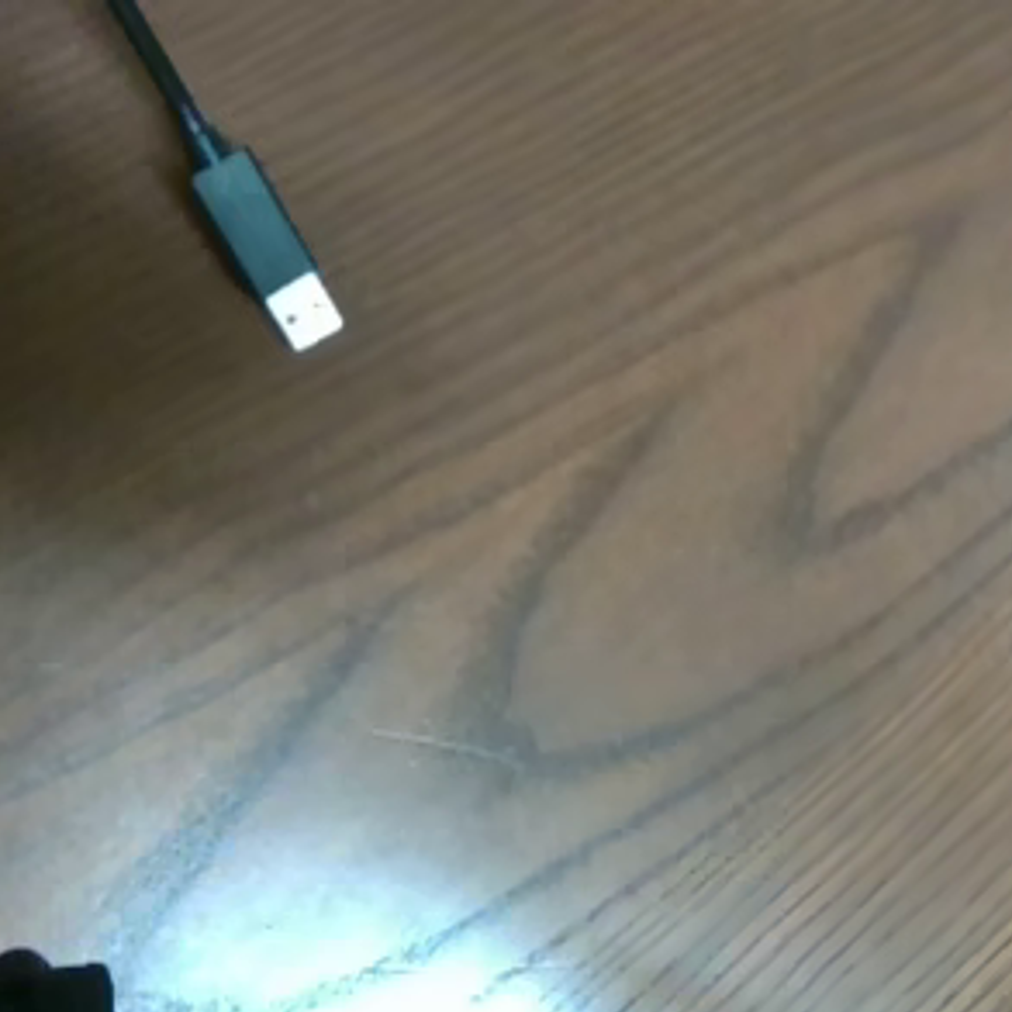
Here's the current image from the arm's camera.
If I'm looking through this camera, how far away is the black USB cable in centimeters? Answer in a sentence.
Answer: It's roughly 22.4 centimeters from the lens.
